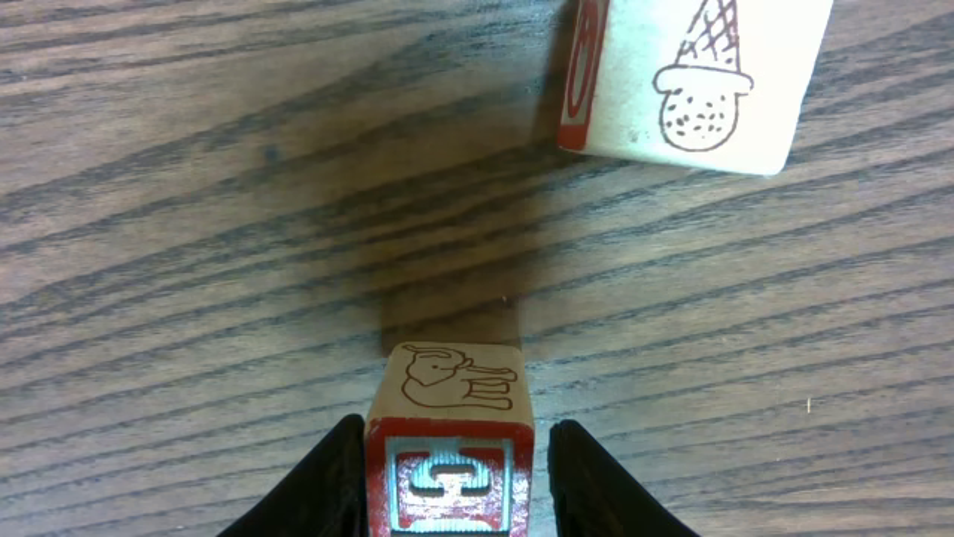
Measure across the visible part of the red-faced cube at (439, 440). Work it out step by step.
Physical span: about 2.8 cm
Edges: (365, 440), (532, 440)
Apparent span = 532 - 365 = 167 px
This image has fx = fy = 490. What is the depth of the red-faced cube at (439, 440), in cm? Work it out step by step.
Depth = focal length * physical span / apparent span = 490 * 2.8 / 167 = 8.2 cm
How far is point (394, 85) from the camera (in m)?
0.097
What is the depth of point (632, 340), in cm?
11.2
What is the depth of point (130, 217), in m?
0.105
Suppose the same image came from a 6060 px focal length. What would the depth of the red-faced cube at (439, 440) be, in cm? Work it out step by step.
Depth = focal length * physical span / apparent span = 6060 * 2.8 / 167 = 101.6 cm
